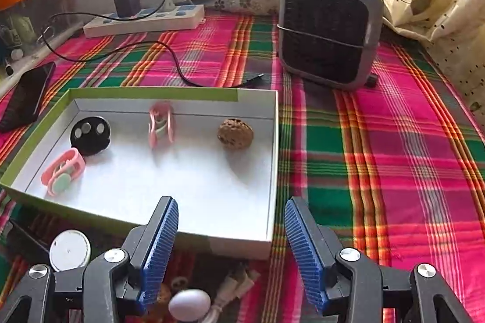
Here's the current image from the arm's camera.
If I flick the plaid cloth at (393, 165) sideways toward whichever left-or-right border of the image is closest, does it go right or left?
Right.
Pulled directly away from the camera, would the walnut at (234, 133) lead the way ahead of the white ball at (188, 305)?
Yes.
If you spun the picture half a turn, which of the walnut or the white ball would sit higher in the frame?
The white ball.
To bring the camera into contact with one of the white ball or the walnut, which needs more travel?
The walnut.
